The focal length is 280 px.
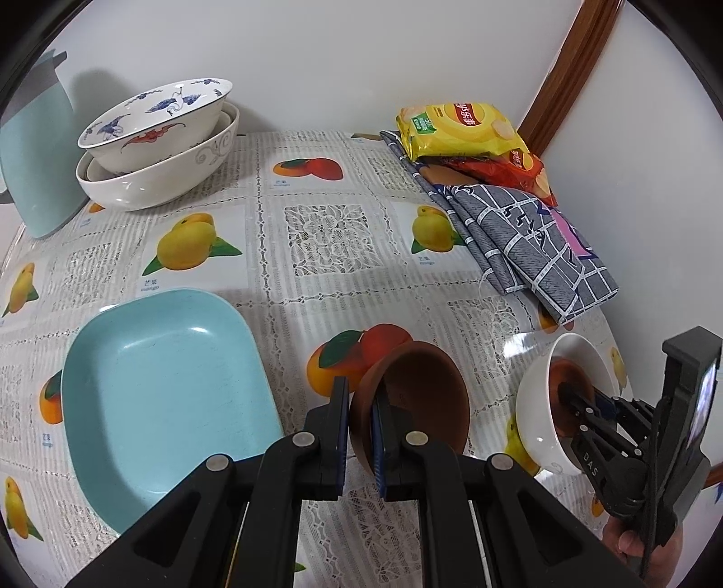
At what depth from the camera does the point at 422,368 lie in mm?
132

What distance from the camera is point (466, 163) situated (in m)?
0.350

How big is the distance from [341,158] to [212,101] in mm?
192

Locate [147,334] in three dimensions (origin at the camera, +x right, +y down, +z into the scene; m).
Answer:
(-0.138, 0.013, 0.145)

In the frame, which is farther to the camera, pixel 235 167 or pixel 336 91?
pixel 336 91

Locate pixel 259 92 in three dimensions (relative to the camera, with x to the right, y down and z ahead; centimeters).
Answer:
(-13.8, -31.5, 28.2)

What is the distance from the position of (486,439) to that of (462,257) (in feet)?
0.611

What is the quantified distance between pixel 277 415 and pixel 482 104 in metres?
0.463

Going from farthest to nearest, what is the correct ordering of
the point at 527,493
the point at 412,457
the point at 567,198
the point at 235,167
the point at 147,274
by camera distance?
the point at 567,198 > the point at 235,167 > the point at 147,274 > the point at 412,457 > the point at 527,493

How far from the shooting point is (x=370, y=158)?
0.342 metres

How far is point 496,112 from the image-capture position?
29.3 centimetres

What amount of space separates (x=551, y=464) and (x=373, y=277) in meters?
0.213

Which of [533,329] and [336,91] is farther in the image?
[336,91]

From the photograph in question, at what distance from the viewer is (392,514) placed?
0.149m

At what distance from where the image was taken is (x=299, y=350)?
0.623 ft

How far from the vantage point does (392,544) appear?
0.449 feet

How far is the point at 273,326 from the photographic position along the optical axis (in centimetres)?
19.4

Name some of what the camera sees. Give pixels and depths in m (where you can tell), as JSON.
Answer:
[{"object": "light blue rectangular plate", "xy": [158, 389], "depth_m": 0.140}, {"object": "white bowl", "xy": [533, 416], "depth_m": 0.161}, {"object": "brown bowl", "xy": [420, 398], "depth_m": 0.134}, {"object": "light blue jug", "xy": [36, 154]}]
